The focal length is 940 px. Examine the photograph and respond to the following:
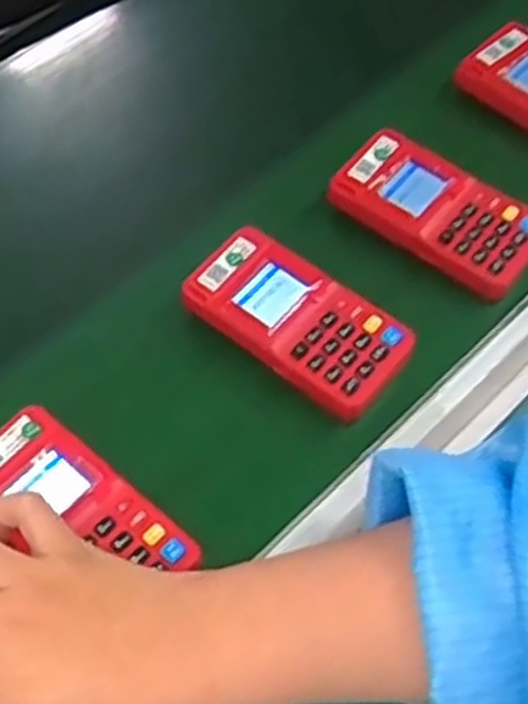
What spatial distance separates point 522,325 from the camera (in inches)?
20.75

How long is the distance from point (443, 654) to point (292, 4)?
1.894ft

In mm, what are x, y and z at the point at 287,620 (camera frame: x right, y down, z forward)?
(9, 105, 362)

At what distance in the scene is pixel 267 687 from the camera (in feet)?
1.196

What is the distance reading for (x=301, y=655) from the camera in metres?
0.364

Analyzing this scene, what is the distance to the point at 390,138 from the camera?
58.3cm

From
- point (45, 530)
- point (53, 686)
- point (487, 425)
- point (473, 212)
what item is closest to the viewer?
point (53, 686)

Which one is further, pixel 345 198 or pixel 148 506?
pixel 345 198

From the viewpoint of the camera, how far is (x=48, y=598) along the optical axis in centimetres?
37.0

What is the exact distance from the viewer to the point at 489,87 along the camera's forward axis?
63.5cm

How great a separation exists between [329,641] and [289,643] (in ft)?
0.052

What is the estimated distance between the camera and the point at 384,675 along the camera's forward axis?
1.208ft

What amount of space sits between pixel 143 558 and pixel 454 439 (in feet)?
0.574

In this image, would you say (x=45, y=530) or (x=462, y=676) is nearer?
(x=462, y=676)

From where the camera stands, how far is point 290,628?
0.362 meters

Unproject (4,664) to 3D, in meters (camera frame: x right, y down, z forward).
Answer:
(-0.101, 0.122, 0.357)

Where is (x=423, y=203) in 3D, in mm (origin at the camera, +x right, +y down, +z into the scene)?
(96, -89, 574)

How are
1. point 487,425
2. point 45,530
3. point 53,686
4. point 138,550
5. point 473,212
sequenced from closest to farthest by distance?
1. point 53,686
2. point 45,530
3. point 138,550
4. point 487,425
5. point 473,212

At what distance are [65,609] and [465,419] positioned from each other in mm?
238

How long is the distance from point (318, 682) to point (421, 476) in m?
0.092

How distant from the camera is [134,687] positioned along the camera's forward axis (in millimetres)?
356

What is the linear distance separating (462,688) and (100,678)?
5.47 inches

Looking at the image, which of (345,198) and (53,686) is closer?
(53,686)
